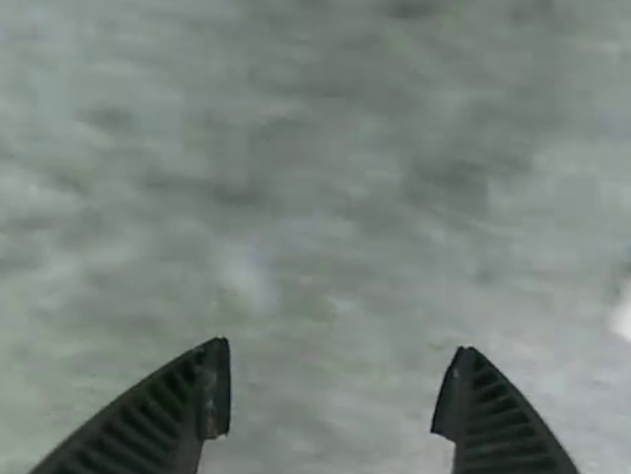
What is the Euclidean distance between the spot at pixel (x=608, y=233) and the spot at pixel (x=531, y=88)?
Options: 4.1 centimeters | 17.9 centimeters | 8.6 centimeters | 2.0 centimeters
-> 4.1 centimeters
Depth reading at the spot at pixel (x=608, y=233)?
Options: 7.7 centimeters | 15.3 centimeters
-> 15.3 centimeters
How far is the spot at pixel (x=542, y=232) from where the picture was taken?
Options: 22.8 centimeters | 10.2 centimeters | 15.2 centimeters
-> 15.2 centimeters
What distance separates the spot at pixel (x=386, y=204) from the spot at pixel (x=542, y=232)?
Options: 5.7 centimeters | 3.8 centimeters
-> 3.8 centimeters
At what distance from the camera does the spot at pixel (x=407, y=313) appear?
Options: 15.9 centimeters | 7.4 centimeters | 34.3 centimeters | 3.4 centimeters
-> 15.9 centimeters
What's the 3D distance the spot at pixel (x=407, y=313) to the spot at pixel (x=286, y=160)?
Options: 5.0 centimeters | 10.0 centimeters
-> 5.0 centimeters
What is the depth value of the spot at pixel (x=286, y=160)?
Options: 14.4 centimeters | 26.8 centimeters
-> 14.4 centimeters
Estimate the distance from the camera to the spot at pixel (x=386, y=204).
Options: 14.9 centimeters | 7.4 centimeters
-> 14.9 centimeters
